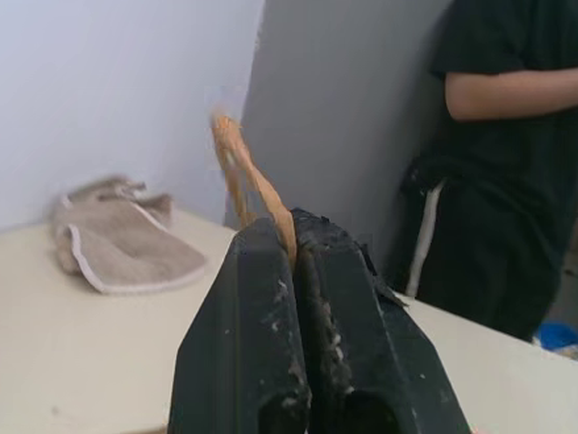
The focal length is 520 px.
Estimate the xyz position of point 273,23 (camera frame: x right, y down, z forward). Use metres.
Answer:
(-0.031, -0.377, 0.992)

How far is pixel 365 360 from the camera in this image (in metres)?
0.061

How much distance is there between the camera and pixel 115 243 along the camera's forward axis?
64.1 cm

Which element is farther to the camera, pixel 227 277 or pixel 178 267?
pixel 178 267

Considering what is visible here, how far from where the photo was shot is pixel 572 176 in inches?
37.42

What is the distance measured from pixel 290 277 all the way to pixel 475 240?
3.216 ft

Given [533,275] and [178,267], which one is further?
[533,275]

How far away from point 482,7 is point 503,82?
13.2 centimetres

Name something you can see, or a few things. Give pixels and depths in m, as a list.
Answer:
- black shirt [547, 158]: 0.931 m

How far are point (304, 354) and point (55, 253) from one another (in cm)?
63.7

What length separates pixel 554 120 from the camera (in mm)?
915

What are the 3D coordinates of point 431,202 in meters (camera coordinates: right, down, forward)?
(0.268, -0.028, 1.009)

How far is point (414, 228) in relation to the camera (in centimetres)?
106.3

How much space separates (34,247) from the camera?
63.6cm

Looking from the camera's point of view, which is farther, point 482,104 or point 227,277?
point 482,104

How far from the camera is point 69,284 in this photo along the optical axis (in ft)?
1.888

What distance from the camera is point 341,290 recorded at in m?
0.070

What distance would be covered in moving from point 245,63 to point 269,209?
96.0 cm
